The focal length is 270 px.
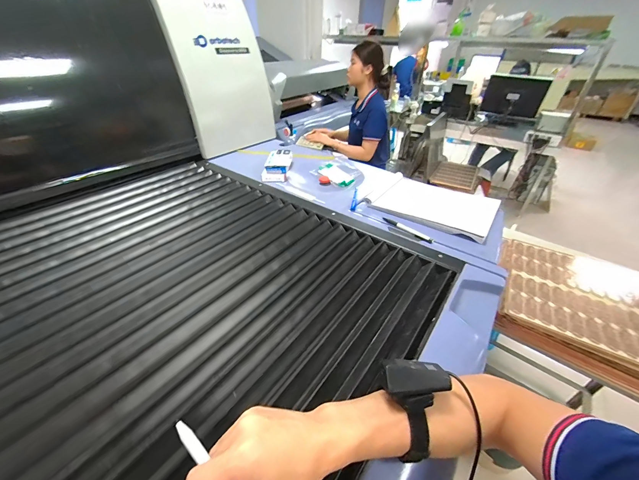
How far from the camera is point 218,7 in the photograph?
91.3 cm

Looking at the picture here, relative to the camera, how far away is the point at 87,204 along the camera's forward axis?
0.740 m

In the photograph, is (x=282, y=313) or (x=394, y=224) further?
(x=394, y=224)

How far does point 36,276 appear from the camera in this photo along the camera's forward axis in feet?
1.736

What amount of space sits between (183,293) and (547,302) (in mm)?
848

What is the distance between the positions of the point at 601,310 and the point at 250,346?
2.712 ft

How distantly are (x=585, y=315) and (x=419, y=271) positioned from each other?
17.45 inches

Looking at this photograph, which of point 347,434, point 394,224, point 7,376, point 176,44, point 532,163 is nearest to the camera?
point 347,434

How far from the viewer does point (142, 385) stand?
0.393m

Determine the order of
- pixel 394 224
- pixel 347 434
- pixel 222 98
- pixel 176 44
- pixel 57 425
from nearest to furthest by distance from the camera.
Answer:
1. pixel 347 434
2. pixel 57 425
3. pixel 394 224
4. pixel 176 44
5. pixel 222 98

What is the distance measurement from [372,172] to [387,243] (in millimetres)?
444

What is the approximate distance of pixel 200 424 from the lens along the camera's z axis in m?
0.341

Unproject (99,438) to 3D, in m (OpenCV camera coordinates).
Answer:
(-0.269, 0.242, 0.333)

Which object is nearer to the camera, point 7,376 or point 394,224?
point 7,376

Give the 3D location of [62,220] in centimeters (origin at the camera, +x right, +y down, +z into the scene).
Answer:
(-64.3, -4.9, 68.1)

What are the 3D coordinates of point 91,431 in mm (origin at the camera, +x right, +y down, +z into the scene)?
(-283, 238, 338)

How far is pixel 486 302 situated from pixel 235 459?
0.507 meters

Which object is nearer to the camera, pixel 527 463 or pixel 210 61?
pixel 527 463

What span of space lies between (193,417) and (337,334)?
0.757ft

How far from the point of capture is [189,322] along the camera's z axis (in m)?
0.478

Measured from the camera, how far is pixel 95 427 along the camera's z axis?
34.2cm

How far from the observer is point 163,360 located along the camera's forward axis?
0.426 metres

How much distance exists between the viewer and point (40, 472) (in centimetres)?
30.0
